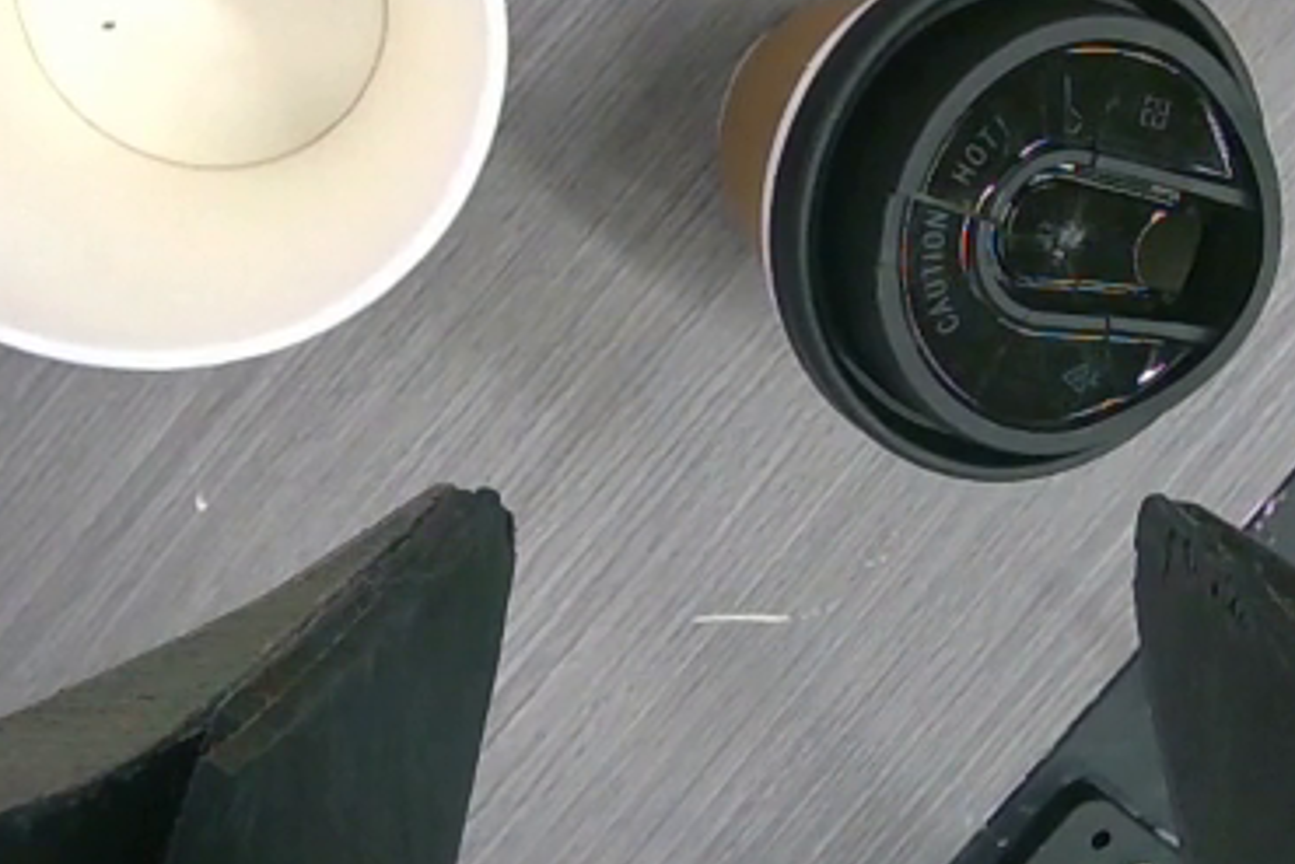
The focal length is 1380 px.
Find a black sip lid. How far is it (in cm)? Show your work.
Location: (1027, 187)
Opposite edges: (781, 303), (1259, 112)
Span in the image = √((1259 − 781)² + (303 − 112)²) = 515 px
Real span ≈ 8.1 cm
Depth = focal length × real span ÷ span in the image = 1380 × 8.1 ÷ 515 = 21.7 cm
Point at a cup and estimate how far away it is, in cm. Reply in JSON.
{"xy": [117, 36], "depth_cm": 24.1}
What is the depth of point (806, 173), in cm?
20.4
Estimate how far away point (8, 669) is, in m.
0.286
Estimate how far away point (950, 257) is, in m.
0.206
